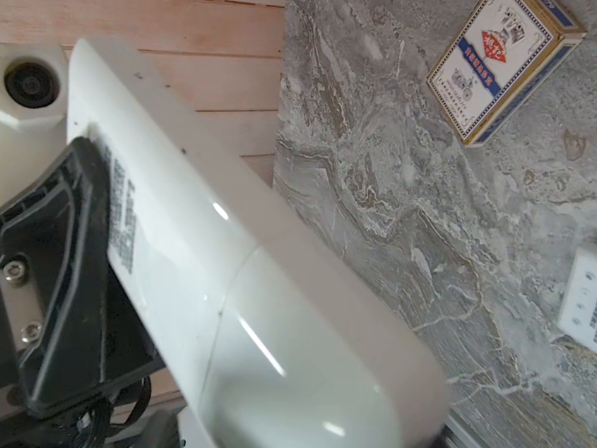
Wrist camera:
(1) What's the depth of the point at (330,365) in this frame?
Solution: 73 mm
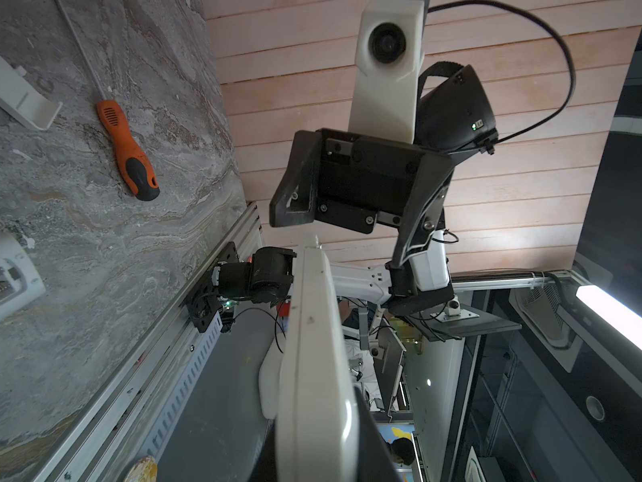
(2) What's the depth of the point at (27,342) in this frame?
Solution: 207 mm
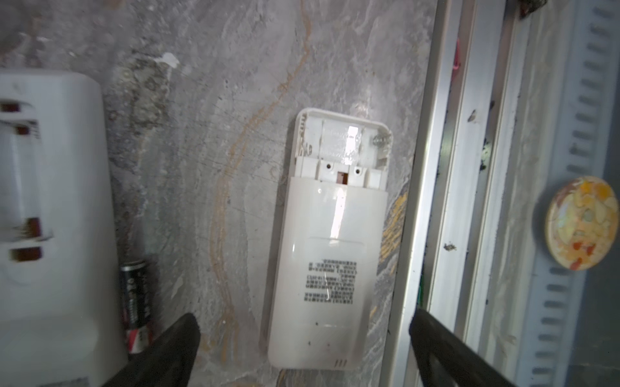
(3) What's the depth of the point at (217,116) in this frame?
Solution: 116 mm
